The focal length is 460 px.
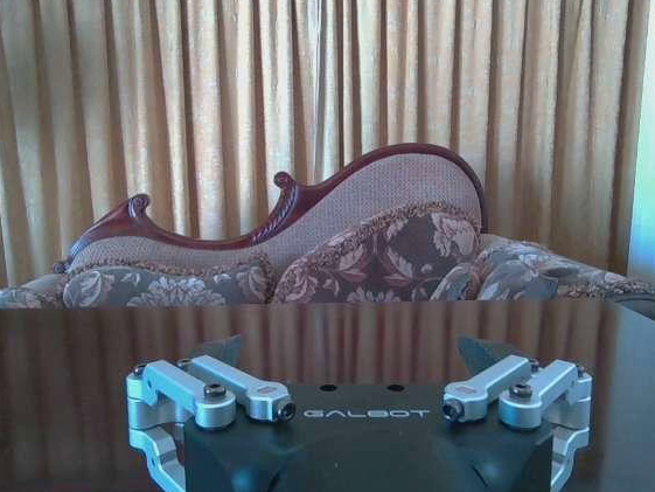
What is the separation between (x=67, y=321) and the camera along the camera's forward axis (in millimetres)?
571

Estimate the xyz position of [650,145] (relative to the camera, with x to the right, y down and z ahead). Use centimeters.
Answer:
(135.1, -42.1, 188.2)

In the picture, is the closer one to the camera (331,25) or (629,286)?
(629,286)

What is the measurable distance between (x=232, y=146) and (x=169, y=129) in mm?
318

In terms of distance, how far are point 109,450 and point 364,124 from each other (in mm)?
2155

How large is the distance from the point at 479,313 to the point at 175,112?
201.8 cm

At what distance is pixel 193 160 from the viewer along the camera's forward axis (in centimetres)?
227.4

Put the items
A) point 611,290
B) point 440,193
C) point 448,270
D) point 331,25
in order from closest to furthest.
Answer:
point 611,290, point 448,270, point 440,193, point 331,25

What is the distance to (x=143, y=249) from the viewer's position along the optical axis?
172.4 centimetres

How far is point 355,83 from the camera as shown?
226.2 centimetres

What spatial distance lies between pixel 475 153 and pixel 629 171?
81.0cm

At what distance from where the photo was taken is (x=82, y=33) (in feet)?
7.026

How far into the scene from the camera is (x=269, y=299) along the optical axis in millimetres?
1624

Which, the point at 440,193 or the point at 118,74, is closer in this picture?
the point at 440,193

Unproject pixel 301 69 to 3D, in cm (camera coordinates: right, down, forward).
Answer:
(-12.5, -86.0, 220.8)

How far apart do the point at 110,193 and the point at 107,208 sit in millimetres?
77

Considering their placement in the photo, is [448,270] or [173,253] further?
[173,253]

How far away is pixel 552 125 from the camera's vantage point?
2.314 metres

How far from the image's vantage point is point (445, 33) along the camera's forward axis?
224.5 cm

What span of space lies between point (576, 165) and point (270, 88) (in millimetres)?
1634

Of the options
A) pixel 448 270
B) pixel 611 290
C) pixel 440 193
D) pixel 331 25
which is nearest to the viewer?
pixel 611 290

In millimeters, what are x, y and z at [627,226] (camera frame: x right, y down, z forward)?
(1581, -105, 2383)

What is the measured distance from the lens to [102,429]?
344 mm
